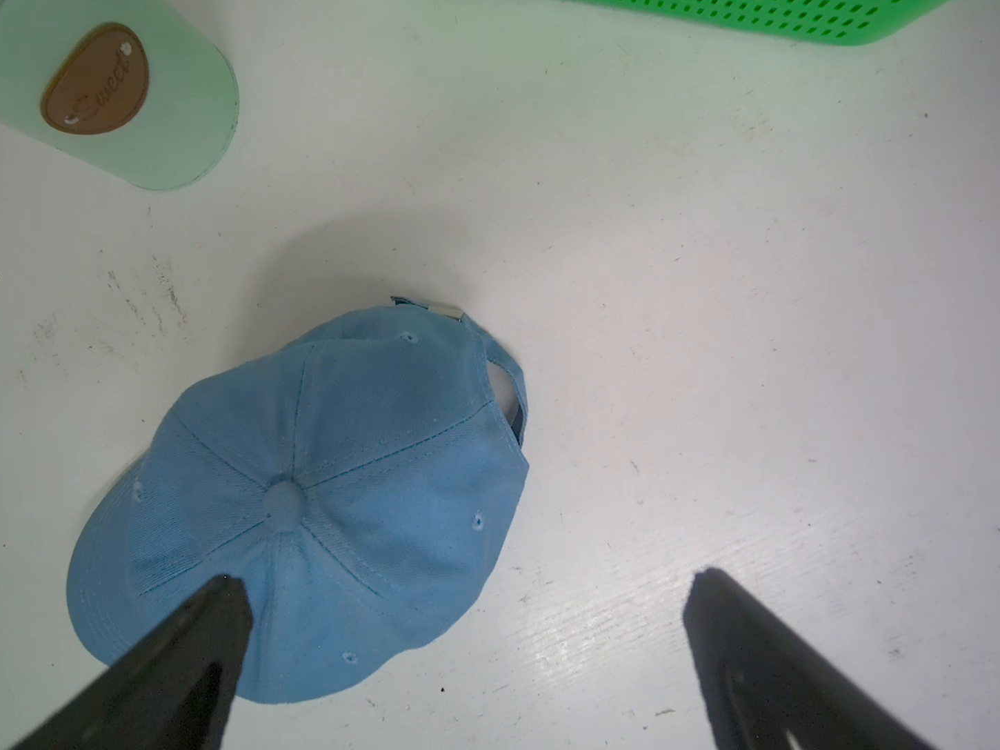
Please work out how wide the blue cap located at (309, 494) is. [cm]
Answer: 13
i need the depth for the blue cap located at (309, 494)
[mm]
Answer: 172
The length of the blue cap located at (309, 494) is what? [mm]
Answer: 287
